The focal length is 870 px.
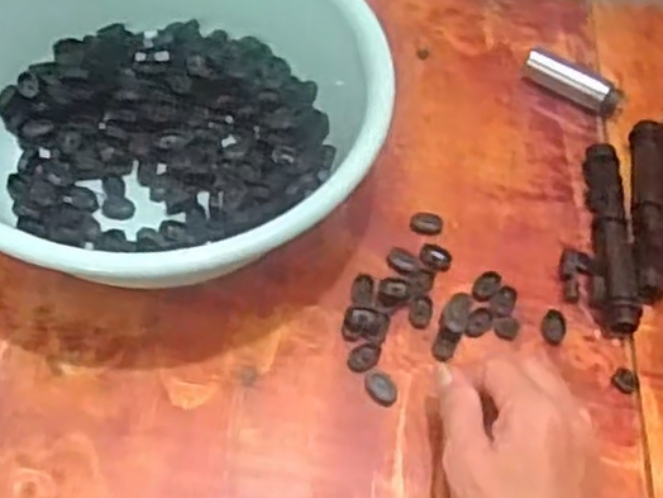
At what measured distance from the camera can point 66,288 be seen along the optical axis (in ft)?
1.833

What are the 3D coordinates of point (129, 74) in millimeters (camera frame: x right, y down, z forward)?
(-149, -129, 627)

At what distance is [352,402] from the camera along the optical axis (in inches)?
20.75

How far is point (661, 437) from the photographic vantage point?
0.538 m

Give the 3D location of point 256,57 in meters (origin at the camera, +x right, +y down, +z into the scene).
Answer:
(-0.058, -0.145, 0.650)

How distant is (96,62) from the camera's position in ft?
2.049

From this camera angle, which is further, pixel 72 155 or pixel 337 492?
pixel 72 155

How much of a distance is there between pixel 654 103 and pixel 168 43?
0.372m

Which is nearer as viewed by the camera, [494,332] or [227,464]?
[227,464]

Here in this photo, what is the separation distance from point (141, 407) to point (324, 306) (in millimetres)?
130

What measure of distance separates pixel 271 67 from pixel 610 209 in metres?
0.262

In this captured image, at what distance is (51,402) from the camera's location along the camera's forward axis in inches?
20.01

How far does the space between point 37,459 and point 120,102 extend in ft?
0.844

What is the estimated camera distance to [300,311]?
1.832ft

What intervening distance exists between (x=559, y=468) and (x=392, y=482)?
0.097 meters

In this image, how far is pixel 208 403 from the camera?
20.45 inches

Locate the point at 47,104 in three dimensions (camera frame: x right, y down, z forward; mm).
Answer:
(-202, -103, 603)

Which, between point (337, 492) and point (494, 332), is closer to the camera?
point (337, 492)

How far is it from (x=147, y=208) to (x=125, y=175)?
1.22 inches

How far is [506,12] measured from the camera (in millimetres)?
725

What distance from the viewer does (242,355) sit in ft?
1.766
